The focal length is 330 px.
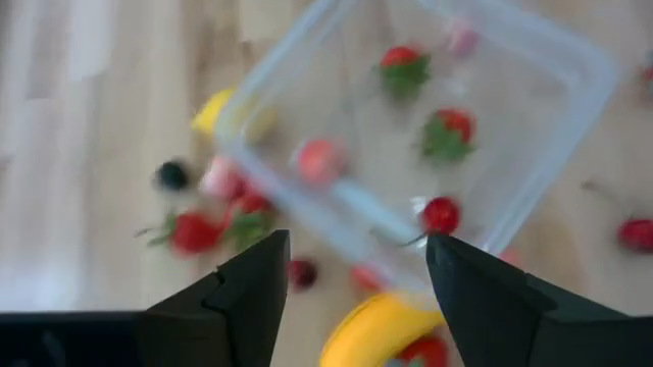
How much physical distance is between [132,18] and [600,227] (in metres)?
0.427

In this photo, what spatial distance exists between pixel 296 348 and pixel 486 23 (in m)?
0.285

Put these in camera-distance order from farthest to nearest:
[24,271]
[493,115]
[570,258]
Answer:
[24,271] → [493,115] → [570,258]

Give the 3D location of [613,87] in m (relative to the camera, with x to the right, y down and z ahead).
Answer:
(0.205, -0.071, 0.235)

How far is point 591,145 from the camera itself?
22.8cm

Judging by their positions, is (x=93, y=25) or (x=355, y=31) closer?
(x=355, y=31)

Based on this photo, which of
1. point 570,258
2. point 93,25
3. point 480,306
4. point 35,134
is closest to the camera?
point 480,306

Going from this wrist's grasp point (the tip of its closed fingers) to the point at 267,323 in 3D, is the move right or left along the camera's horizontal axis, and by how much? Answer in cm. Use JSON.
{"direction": "left", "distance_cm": 2.5}

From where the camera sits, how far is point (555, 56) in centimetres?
24.8

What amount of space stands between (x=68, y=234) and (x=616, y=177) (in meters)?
0.412

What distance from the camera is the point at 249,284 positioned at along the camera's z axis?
69 mm

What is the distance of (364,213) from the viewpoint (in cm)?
23.7

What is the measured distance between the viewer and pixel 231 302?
61mm

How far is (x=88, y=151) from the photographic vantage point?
0.934ft

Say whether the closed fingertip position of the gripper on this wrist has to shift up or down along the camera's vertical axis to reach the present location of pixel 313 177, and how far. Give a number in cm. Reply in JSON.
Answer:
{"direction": "up", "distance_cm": 2.5}

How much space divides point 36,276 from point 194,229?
0.152m

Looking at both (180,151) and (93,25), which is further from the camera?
(93,25)

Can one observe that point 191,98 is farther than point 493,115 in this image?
Yes

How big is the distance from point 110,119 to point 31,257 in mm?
129

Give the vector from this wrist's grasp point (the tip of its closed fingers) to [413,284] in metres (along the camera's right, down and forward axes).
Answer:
(0.040, 0.040, 0.087)

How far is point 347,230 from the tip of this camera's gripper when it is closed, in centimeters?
12.7

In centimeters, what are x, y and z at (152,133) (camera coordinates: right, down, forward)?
(-15.1, -4.5, 28.0)

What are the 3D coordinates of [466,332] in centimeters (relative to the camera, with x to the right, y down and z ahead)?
(3.4, 3.6, 8.1)

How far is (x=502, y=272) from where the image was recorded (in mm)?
74

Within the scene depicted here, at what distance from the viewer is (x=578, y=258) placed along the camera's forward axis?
211 millimetres

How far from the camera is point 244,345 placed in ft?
0.218

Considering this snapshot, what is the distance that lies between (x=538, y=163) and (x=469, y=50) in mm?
102
